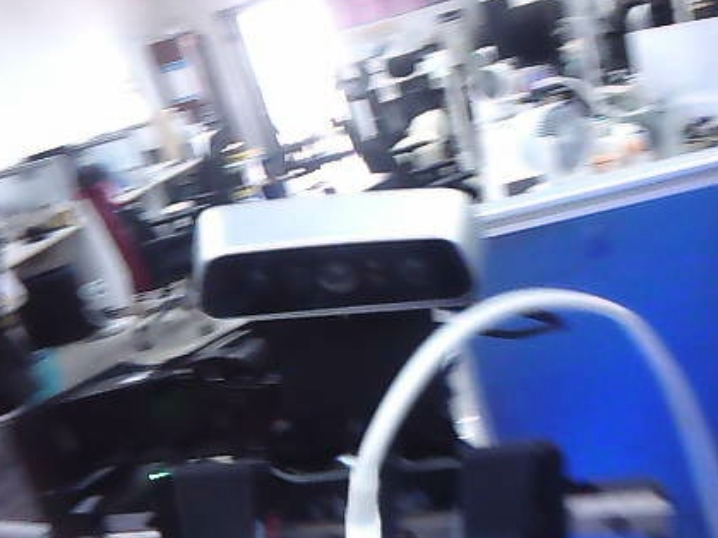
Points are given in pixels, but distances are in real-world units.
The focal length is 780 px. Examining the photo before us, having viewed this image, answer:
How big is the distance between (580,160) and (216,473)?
2.258 m

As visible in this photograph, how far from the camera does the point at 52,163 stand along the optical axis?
4.545 metres

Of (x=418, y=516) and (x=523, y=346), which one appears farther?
(x=523, y=346)

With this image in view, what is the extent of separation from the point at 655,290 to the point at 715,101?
1.971 meters

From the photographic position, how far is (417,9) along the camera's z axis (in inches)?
252.31

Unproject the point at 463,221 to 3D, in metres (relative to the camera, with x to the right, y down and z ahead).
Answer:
(0.027, -0.012, 0.198)

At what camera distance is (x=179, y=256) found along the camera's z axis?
4703 mm

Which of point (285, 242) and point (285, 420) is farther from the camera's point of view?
point (285, 420)

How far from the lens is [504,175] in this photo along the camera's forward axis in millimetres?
2790

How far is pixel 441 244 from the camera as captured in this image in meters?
0.191

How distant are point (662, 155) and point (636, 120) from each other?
15.7 cm

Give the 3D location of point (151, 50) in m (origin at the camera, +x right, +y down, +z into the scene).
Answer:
(-1.601, -1.695, 6.231)

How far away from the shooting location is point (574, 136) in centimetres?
231.0

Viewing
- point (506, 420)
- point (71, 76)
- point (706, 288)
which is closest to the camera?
point (706, 288)

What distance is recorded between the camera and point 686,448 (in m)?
0.660

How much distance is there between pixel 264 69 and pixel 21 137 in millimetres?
2178

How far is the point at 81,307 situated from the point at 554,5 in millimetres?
2974

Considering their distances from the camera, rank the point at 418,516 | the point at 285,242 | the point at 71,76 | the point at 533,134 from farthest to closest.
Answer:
the point at 71,76
the point at 533,134
the point at 418,516
the point at 285,242

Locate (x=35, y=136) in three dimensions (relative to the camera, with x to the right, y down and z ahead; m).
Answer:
(-2.023, -0.832, 5.088)

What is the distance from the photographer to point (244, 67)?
6.465m

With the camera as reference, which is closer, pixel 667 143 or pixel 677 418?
pixel 677 418

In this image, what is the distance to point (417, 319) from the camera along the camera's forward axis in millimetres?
218

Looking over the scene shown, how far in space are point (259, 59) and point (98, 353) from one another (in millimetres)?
3131
